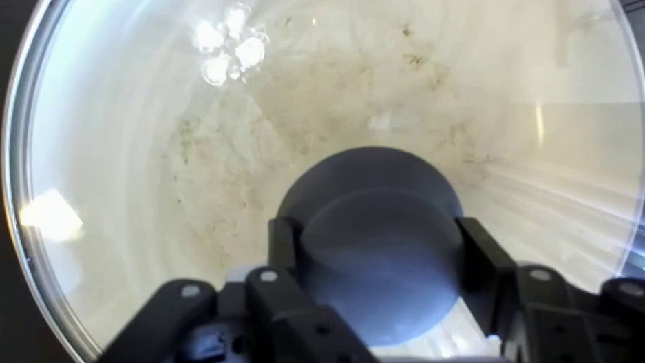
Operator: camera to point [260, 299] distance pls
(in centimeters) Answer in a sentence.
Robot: It's roughly 11.3 centimetres from the lens.
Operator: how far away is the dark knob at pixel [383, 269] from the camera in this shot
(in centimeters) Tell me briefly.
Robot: Maybe 15.0 centimetres.
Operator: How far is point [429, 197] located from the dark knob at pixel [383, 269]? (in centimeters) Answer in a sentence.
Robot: I'd say 3.0 centimetres.
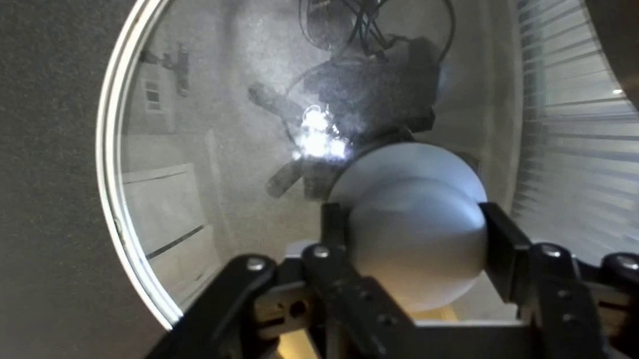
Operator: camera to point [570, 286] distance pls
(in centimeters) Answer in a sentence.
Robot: It's roughly 9.8 centimetres from the lens.
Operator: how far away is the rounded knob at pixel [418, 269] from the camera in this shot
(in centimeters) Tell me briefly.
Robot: Maybe 15.0 centimetres.
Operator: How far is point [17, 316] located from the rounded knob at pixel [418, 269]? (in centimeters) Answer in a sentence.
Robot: I'd say 23.5 centimetres.
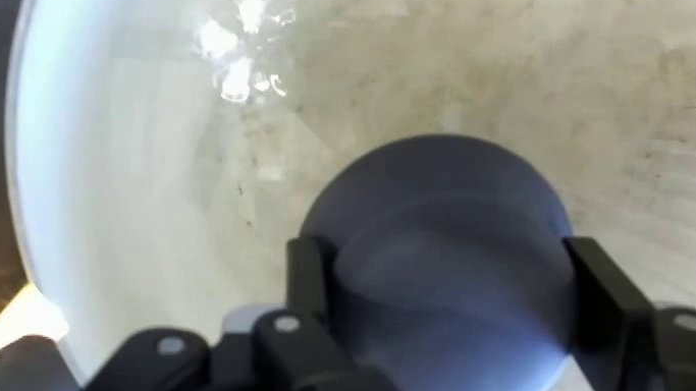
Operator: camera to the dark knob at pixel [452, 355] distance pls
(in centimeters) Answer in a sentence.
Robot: It's roughly 15.1 centimetres from the lens.
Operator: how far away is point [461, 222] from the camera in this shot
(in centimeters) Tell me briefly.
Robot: Maybe 15.8 centimetres.
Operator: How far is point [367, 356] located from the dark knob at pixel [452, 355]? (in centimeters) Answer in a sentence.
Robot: I'd say 1.7 centimetres.
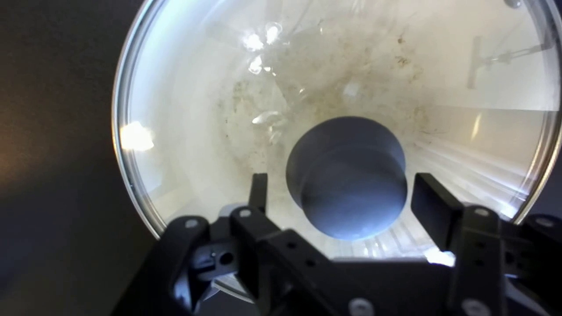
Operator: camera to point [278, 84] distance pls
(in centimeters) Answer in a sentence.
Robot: It's roughly 24.1 centimetres from the lens.
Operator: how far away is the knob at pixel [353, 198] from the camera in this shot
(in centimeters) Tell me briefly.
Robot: Maybe 16.1 centimetres.
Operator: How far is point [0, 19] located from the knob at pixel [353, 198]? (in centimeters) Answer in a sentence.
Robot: I'd say 28.2 centimetres.
